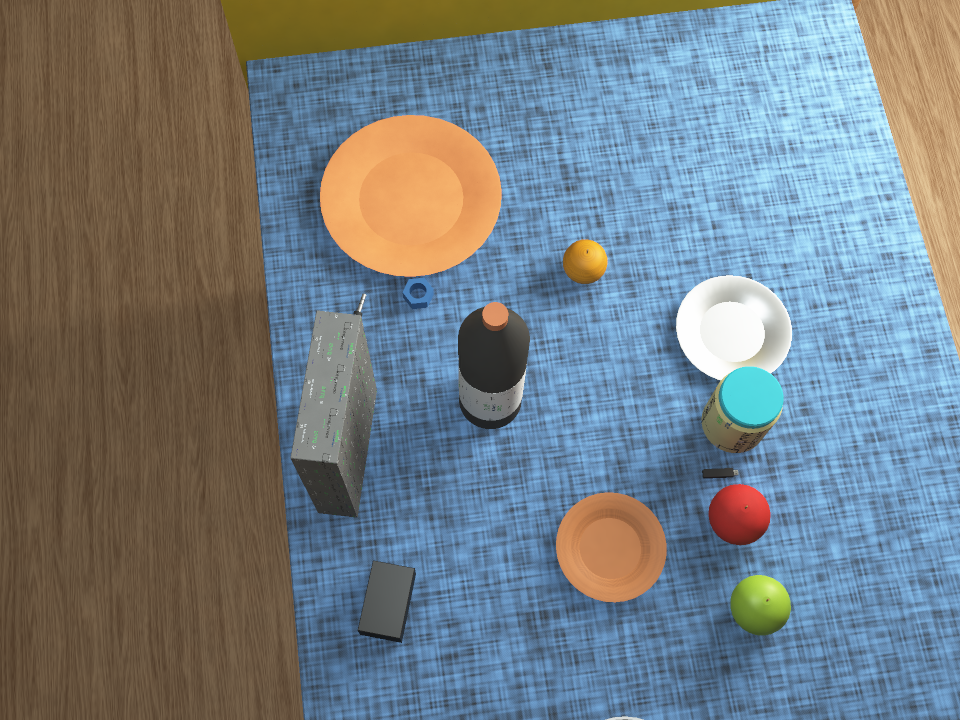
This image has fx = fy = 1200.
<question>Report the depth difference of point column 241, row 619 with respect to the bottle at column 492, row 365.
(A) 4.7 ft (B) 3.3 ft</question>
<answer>B</answer>
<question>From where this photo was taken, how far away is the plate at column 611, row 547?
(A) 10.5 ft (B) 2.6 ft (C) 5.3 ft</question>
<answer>C</answer>
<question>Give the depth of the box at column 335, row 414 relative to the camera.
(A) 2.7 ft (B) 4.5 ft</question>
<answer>B</answer>
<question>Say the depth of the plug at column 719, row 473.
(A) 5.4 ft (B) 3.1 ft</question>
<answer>A</answer>
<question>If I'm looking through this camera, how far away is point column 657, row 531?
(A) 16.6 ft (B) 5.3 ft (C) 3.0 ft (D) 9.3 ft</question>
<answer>B</answer>
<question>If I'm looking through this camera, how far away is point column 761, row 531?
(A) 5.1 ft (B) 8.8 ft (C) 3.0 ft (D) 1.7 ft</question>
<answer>A</answer>
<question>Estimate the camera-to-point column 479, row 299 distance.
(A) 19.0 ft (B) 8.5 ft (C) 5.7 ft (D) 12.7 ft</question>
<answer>C</answer>
